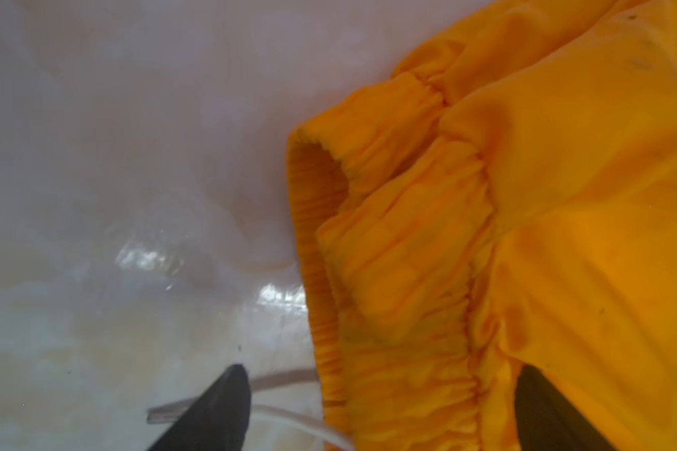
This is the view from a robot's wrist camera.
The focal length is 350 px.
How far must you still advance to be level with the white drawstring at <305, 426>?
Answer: 0.022m
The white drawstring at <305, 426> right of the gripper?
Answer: No
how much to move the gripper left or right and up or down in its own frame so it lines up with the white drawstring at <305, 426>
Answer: 0.029m left; 0.052m down
